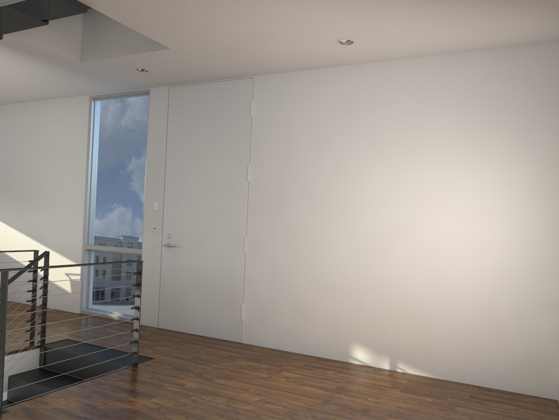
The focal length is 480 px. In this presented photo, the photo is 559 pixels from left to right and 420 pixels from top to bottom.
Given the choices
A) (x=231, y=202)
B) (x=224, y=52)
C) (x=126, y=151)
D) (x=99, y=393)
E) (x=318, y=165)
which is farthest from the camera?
(x=126, y=151)

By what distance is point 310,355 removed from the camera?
12.1ft

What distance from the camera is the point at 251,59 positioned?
360 cm

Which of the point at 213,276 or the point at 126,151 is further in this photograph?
the point at 126,151

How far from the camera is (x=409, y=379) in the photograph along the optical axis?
3215 mm

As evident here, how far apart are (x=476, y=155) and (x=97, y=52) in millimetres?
2920

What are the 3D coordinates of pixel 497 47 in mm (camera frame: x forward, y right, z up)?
(3143, 1416, 1134)

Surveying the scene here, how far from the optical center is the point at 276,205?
12.7 ft

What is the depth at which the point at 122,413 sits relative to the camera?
96.4 inches

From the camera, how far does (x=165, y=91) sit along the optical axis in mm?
4420

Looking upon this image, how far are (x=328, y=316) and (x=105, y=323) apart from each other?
2.16m

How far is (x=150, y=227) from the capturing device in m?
4.46

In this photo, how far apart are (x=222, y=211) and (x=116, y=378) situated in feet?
5.34

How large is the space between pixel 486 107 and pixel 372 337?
1748mm

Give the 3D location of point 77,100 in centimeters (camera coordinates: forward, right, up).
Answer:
(495, -206, 124)

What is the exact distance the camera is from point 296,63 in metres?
3.62

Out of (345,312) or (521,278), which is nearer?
(521,278)

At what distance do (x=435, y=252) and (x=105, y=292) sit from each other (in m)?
3.24

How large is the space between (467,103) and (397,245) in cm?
106

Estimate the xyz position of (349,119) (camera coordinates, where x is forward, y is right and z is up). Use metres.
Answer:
(3.60, 0.52, 0.77)

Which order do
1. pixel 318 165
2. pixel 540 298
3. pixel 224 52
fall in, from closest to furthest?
pixel 540 298
pixel 224 52
pixel 318 165

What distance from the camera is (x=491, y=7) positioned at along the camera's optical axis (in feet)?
8.48
